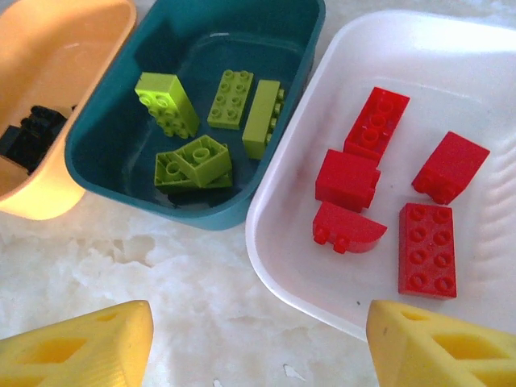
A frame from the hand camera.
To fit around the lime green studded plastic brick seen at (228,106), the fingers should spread 2.9 cm.
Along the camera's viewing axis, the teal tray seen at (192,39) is 34.5 cm out.
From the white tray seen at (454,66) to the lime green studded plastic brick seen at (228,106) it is 19.8 cm.
